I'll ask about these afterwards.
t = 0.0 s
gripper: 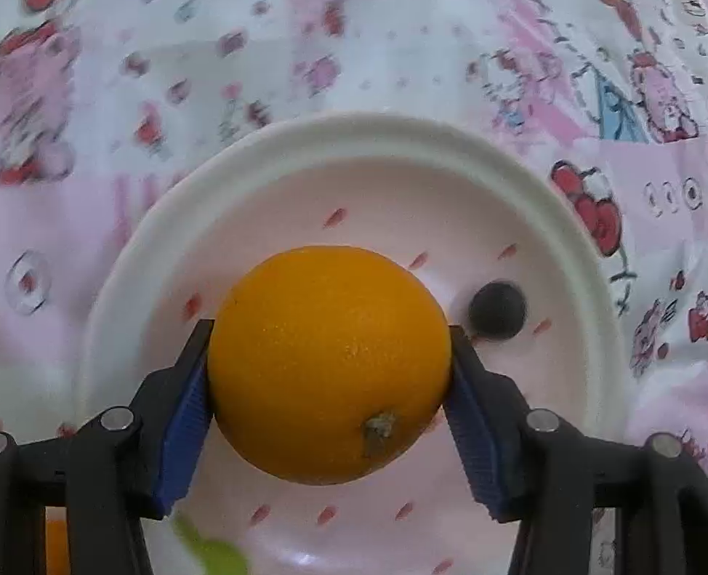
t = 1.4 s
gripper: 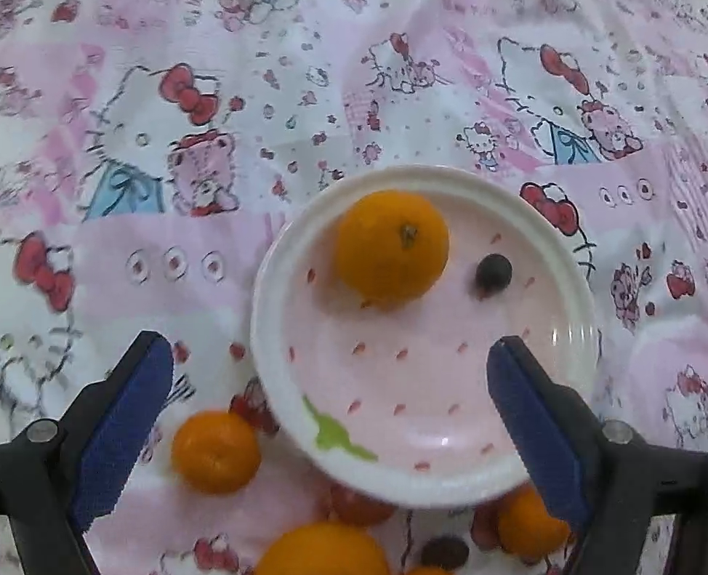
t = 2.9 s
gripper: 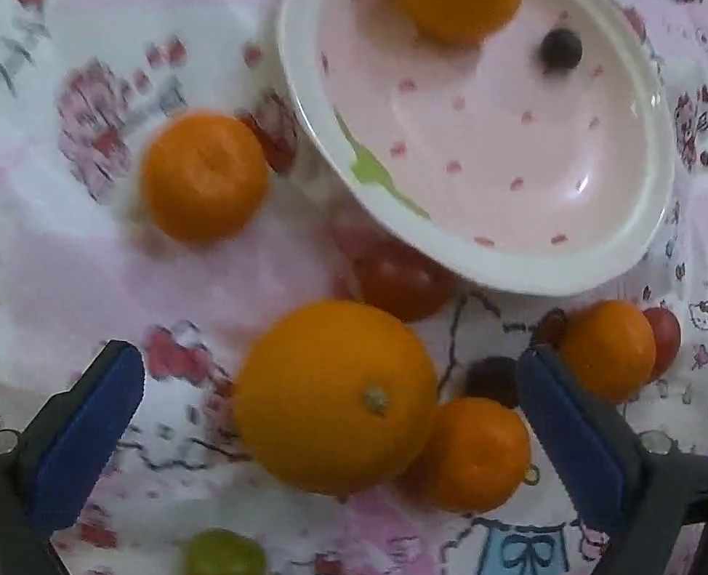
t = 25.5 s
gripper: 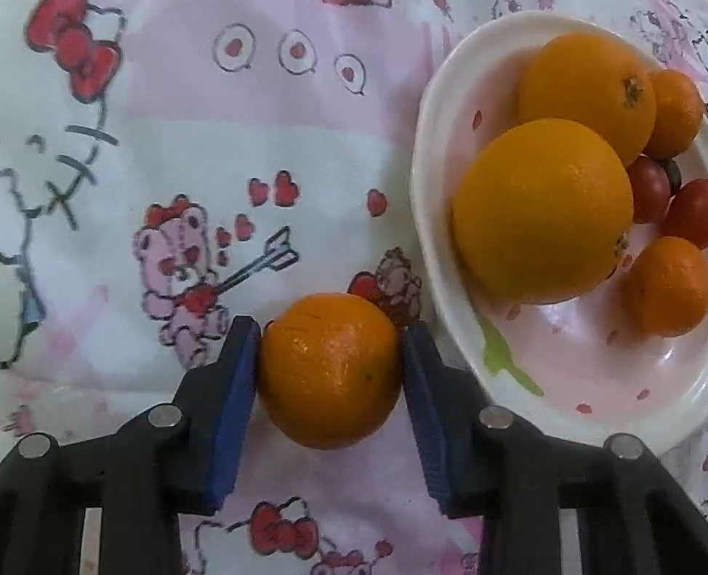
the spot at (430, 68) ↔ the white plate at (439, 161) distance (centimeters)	4.8
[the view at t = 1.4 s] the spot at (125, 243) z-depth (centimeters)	23.4
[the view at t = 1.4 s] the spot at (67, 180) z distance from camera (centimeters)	23.5
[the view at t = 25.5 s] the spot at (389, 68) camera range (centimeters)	15.7
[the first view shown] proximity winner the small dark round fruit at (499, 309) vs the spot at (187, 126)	spot at (187, 126)
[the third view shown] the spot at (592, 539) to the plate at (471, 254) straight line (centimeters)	15.0
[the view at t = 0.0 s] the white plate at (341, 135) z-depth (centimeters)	14.0
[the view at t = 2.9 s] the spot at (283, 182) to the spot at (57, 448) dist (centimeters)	12.3
